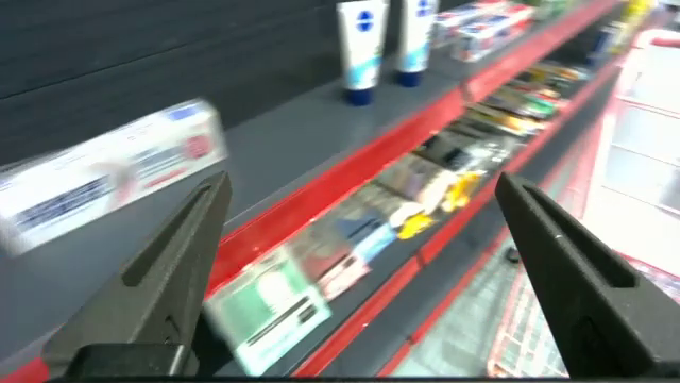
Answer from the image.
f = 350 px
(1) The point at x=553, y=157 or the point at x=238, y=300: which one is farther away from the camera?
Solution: point at x=553, y=157
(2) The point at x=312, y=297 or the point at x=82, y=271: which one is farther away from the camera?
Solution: point at x=312, y=297
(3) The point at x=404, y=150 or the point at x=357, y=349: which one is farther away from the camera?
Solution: point at x=357, y=349
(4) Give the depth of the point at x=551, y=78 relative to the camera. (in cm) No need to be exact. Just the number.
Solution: 140
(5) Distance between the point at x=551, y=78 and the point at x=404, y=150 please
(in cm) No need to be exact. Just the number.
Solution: 130
